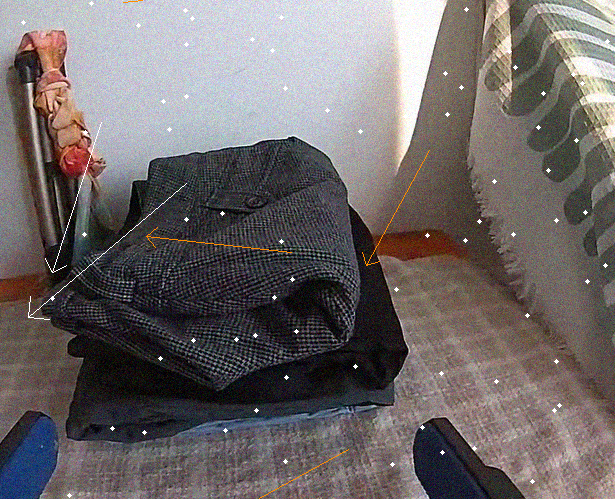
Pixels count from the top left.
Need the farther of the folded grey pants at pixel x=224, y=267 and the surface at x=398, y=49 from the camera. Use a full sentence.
Between the folded grey pants at pixel x=224, y=267 and the surface at x=398, y=49, the one lying at greater depth is the surface at x=398, y=49.

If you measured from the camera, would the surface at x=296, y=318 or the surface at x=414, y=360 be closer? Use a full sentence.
Of the surface at x=296, y=318 and the surface at x=414, y=360, the one in front from the camera's view is the surface at x=296, y=318.

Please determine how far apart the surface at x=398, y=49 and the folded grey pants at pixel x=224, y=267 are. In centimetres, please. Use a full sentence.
As the crow flies, the surface at x=398, y=49 to the folded grey pants at pixel x=224, y=267 is 40.3 cm.

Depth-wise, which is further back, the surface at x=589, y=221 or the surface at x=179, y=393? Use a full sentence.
Of the surface at x=589, y=221 and the surface at x=179, y=393, the one with the larger depth is the surface at x=589, y=221.

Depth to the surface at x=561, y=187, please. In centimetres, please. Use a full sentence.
From the lens, the surface at x=561, y=187 is about 41.7 cm away.

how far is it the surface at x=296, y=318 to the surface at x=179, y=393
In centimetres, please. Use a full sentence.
Between the surface at x=296, y=318 and the surface at x=179, y=393, the distance is 9.1 cm.

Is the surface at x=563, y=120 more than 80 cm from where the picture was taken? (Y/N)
N

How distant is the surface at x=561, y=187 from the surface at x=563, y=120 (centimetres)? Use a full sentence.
The surface at x=563, y=120 and the surface at x=561, y=187 sit about 7.2 cm from each other.

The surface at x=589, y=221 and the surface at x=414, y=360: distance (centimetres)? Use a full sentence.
The vector from the surface at x=589, y=221 to the surface at x=414, y=360 has a length of 24.6 cm.

